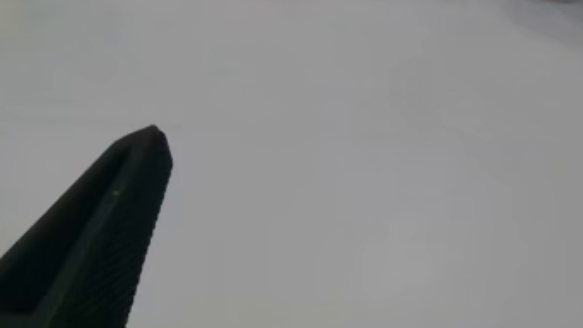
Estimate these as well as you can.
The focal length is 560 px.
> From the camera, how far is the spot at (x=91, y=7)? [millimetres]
Somewhere near 426 millimetres.
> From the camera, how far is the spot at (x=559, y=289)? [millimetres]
Somewhere near 255 millimetres.
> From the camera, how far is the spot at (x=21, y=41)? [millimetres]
Somewhere near 391 millimetres.
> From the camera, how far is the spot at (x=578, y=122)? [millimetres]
Somewhere near 346 millimetres.
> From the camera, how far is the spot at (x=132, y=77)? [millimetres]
Somewhere near 367 millimetres.
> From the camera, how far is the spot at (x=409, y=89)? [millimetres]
Somewhere near 367 millimetres.
